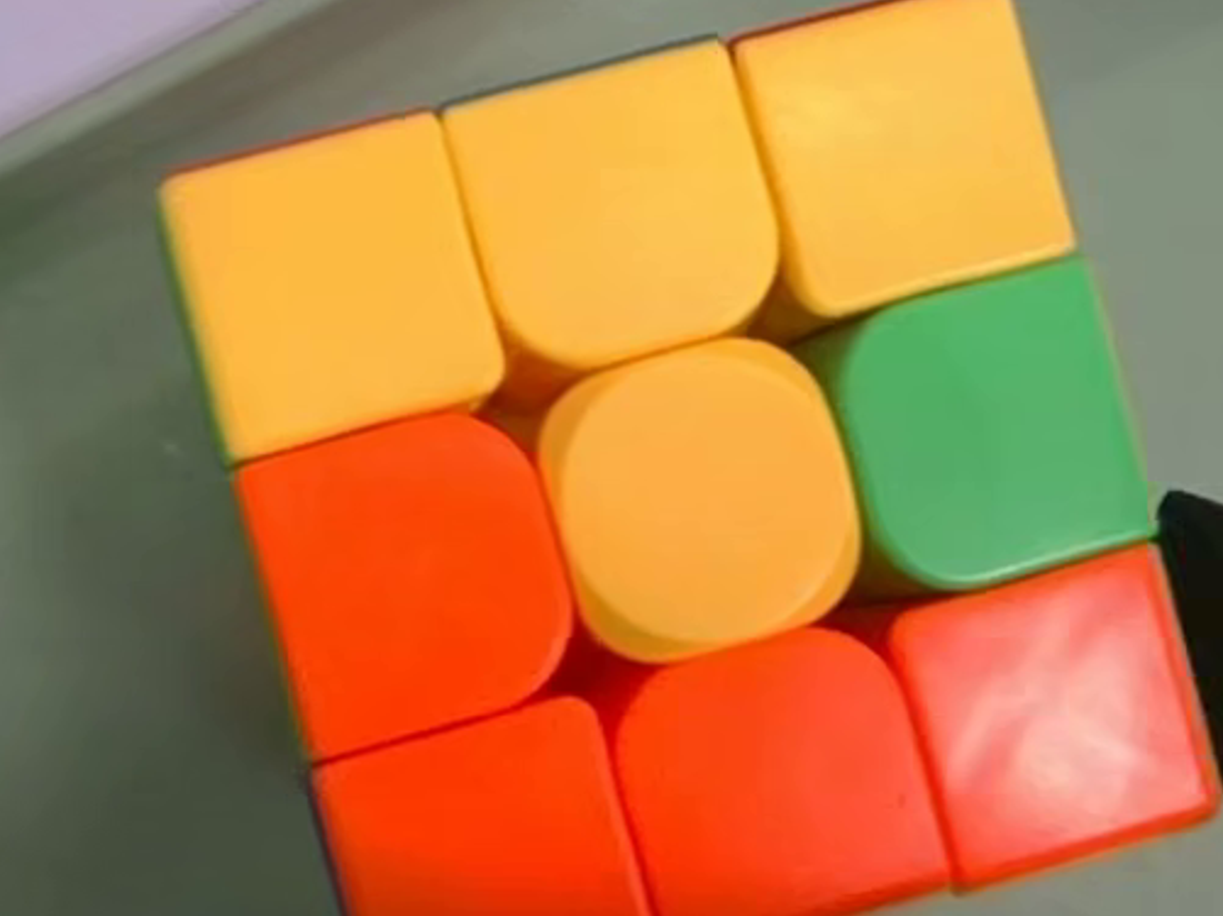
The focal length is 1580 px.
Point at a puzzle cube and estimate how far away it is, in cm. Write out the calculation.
Position in the image: (760, 775)
Opposite edges: (271, 615), (1121, 391)
Apparent size = √((1121 − 271)² + (615 − 391)²) = 879 px
Actual size ≈ 5.5 cm
Depth = focal length × actual size ÷ apparent size = 1580 × 5.5 ÷ 879 = 9.9 cm
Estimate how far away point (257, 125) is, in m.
0.153
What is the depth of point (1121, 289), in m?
0.156
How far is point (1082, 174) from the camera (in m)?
0.156
